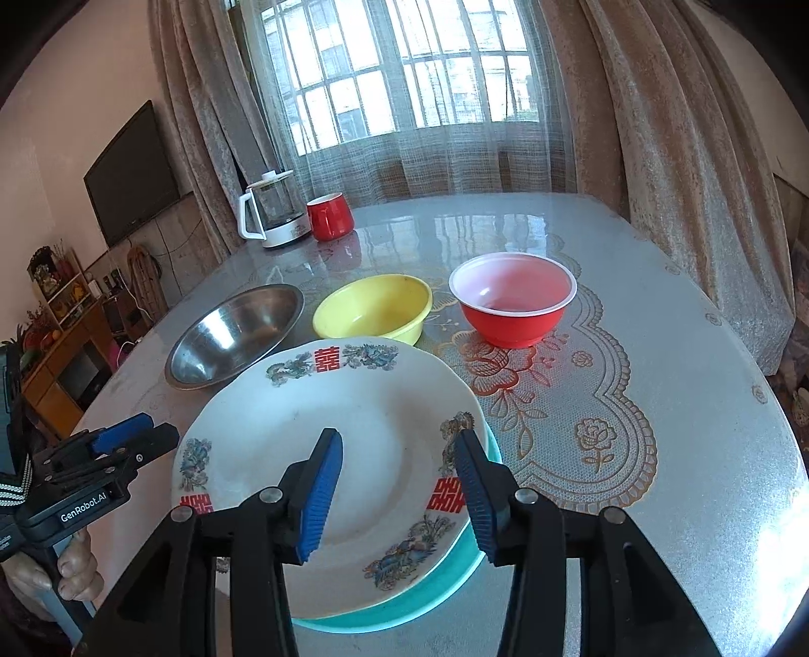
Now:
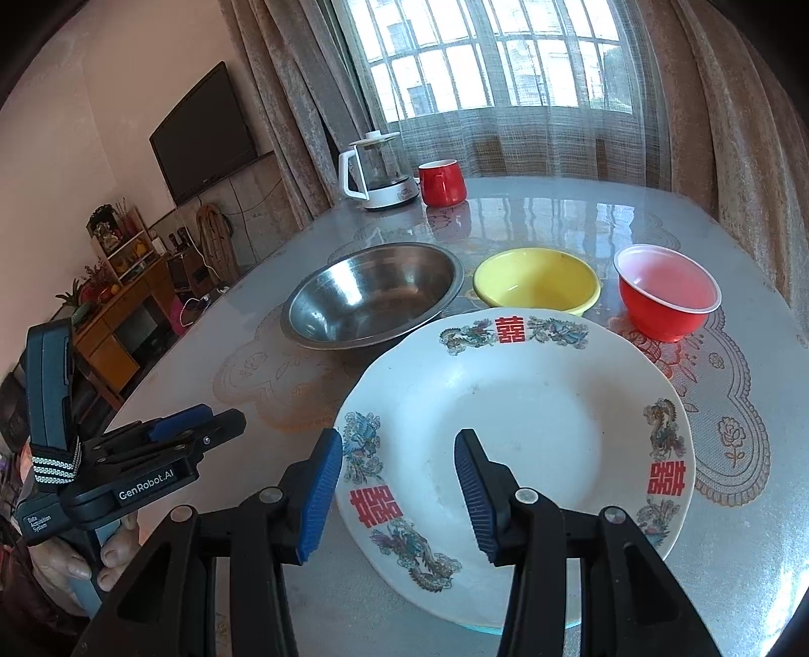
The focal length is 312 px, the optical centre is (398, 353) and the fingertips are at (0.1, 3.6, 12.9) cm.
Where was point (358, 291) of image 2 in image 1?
[230, 336]
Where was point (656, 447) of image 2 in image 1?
[446, 462]
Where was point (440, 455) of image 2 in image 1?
[263, 471]
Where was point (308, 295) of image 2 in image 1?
[187, 345]
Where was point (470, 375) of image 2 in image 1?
[292, 403]
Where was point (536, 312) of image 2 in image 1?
[353, 340]
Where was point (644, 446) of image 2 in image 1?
[435, 461]
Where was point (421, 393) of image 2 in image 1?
[250, 421]
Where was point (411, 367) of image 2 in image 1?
[242, 399]
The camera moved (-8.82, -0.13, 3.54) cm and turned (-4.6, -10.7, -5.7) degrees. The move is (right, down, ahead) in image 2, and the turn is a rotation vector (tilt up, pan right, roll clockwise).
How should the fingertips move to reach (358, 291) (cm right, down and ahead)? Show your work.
Match in image 1: (230, 336)
Lens distortion: too large to triangulate
Estimated depth ≈ 34.7 cm
Right of the camera = (x - centre x) × depth / focal length = (358 - 398) × 34.7 / 312 = -4.4 cm
Down from the camera = (y - centre y) × depth / focal length = (291 - 353) × 34.7 / 312 = -6.9 cm
Offset = (right, down, depth) - fingertips = (-4.4, -6.9, 34.7) - (0.1, 3.6, 12.9) = (-4.5, -10.5, 21.8) cm
Between the fingers? no
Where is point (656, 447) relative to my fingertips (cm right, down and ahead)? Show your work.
Match in image 1: (446, 462)
Lens distortion: too large to triangulate
Estimated depth ≈ 11.7 cm
Right of the camera ≈ 13.7 cm
Down from the camera ≈ 5.0 cm
Offset = (right, down, depth) - fingertips = (13.7, 5.0, 11.7) - (0.1, 3.6, 12.9) = (13.6, 1.4, -1.2) cm
Between the fingers? no
